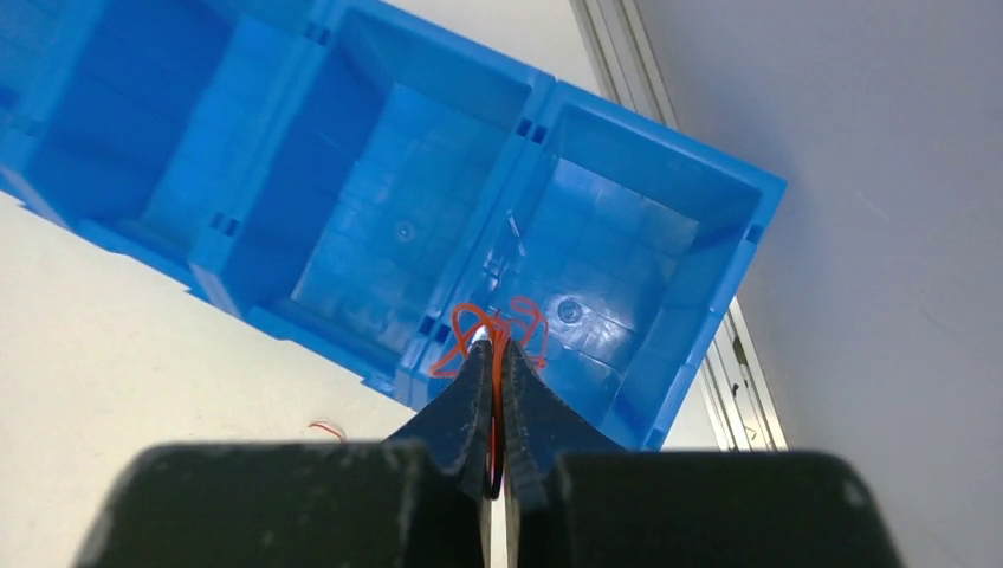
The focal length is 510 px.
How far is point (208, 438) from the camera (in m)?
0.438
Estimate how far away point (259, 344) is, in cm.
43.7
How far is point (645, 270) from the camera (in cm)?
41.2
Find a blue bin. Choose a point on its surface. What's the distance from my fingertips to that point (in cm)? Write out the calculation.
Where the fingertips would meet: at (495, 343), depth ~ 14.9 cm
Blue bin: at (632, 215), depth ~ 41.3 cm
Forward = object depth - fingertip depth = 41.3 - 14.9 = 26.4 cm
Right of the fingertips ~ 10.9 cm
Down from the fingertips ~ -7.1 cm
Total distance = sqrt(forward**2 + right**2 + down**2) = sqrt(26.4**2 + 10.9**2 + (-7.1)**2) = 29.4 cm
